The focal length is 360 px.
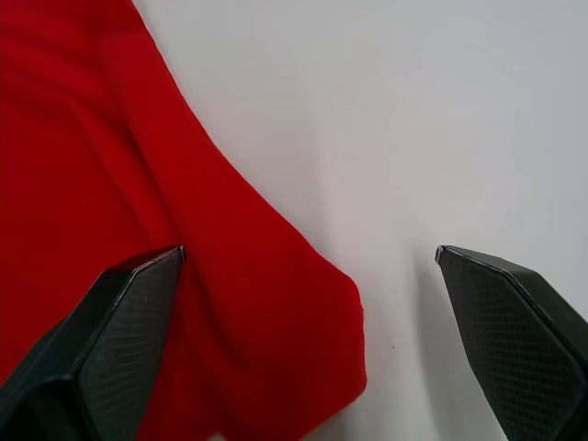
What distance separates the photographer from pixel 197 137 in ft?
0.41

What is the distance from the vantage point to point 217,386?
0.304ft

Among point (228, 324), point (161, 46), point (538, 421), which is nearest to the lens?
point (538, 421)

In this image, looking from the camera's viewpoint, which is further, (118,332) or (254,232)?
(254,232)

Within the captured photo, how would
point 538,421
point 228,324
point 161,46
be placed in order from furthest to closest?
1. point 161,46
2. point 228,324
3. point 538,421

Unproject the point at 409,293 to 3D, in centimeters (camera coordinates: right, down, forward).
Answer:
(3.5, 2.3, 11.1)

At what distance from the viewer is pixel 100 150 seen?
4.82 inches

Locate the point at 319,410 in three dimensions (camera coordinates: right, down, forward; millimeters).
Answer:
(6, 48, 89)

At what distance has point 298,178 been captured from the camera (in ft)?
0.42

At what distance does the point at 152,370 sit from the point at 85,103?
0.11 m

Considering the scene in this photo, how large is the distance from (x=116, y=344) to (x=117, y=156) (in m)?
0.08

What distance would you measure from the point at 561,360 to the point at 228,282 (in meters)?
0.08

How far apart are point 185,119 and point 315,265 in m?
0.07

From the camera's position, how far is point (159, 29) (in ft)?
0.54

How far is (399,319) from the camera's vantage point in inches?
4.23

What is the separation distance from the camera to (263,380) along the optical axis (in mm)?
91

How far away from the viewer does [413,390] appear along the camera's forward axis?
0.324ft

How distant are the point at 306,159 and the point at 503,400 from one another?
9.0 centimetres

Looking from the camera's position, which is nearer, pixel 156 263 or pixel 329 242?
pixel 156 263

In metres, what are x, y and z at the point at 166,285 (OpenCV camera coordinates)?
(-0.031, 0.016, 0.086)

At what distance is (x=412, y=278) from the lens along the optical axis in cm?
11.3

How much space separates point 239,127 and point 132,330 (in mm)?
82

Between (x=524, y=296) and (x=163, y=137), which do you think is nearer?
(x=524, y=296)
